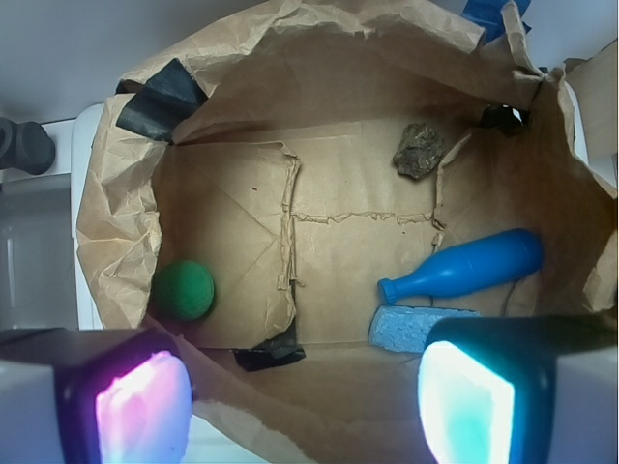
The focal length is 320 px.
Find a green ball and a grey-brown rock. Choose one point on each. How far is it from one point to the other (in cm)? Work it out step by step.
Green ball: pixel (185, 289), depth ~ 20.1 cm
Grey-brown rock: pixel (421, 149), depth ~ 21.3 cm
Gap in the image plane ~ 18.1 cm
Depth gap = 21.3 - 20.1 = 1.2 cm
Total distance = sqrt(gap in the image plane**2 + depth gap**2) = sqrt(18.1**2 + 1.2**2) = 18.1 cm
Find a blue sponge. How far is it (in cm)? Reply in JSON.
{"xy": [411, 326], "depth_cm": 20.5}
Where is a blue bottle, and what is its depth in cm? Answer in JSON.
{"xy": [464, 266], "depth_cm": 20.1}
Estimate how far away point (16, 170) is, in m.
0.26
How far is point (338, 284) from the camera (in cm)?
23.0
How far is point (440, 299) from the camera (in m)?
0.22
